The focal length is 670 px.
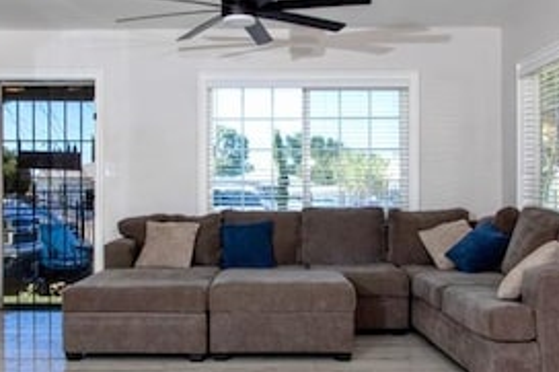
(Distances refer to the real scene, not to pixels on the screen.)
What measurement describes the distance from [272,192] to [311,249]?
2.65 ft

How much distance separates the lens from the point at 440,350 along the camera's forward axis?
14.2 ft

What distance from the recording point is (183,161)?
597cm

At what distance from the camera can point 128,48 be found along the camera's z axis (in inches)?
235

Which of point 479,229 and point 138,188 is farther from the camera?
point 138,188

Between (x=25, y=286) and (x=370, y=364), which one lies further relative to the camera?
(x=25, y=286)

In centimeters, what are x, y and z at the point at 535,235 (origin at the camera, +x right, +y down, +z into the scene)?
(170, 33, 445)

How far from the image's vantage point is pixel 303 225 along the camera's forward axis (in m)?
5.59

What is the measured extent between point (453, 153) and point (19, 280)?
4134 mm

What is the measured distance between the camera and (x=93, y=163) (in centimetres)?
613

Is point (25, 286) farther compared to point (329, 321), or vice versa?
point (25, 286)

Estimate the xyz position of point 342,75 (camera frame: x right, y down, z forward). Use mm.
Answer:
(562, -991, 5987)

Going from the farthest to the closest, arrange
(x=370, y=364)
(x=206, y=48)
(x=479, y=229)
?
1. (x=206, y=48)
2. (x=479, y=229)
3. (x=370, y=364)

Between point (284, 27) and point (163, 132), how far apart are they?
1.42m

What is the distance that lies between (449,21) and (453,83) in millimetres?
562

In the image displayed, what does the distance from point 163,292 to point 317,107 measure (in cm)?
252

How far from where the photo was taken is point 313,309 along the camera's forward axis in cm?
419

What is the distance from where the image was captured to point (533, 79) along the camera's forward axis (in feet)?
18.0

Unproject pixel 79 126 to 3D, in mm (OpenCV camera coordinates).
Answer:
(-1848, -549, 6173)

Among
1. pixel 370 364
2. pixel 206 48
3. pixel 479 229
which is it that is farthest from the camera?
pixel 206 48

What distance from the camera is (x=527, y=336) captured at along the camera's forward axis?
3.31 metres

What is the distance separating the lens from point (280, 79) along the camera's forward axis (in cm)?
597

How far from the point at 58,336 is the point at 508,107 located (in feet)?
13.6
